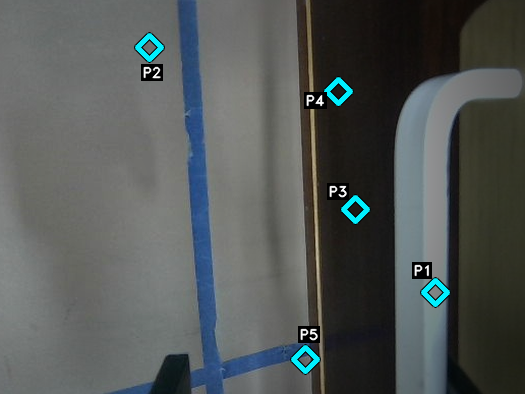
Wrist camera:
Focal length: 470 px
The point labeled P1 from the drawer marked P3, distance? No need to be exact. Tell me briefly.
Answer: That's roughly 107 mm.
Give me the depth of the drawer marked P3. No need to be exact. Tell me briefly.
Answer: Around 234 mm.
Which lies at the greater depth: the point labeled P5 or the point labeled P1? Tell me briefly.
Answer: the point labeled P5
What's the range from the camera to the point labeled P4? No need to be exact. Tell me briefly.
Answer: That's 238 mm.
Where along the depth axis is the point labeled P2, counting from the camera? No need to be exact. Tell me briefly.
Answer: It's 242 mm away.
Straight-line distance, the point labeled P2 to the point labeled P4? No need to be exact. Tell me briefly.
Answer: About 99 mm apart.
